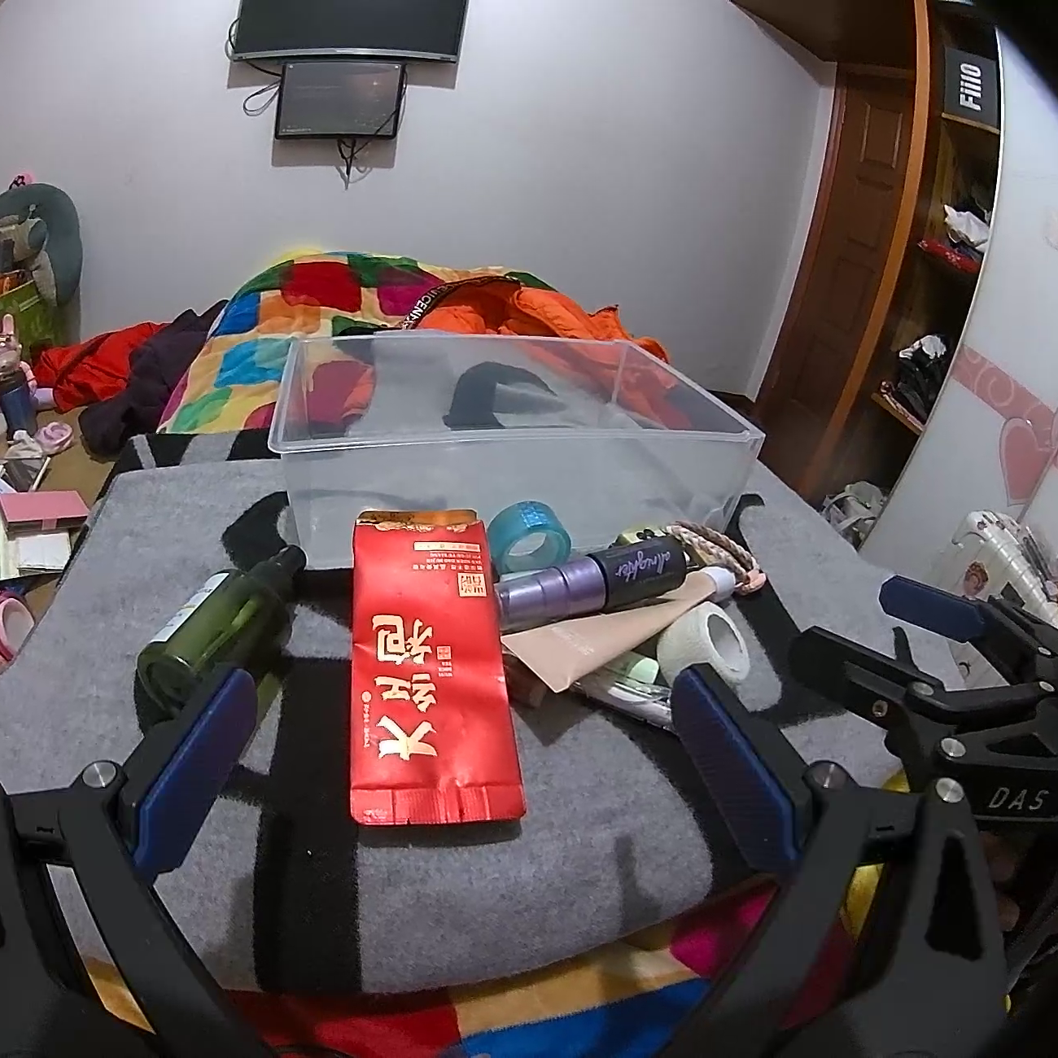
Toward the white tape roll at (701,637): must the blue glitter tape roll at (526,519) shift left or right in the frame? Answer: Right
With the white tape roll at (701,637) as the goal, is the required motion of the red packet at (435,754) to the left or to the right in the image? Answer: Right
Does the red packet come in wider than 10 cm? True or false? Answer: False
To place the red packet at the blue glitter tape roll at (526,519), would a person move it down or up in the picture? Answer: Up
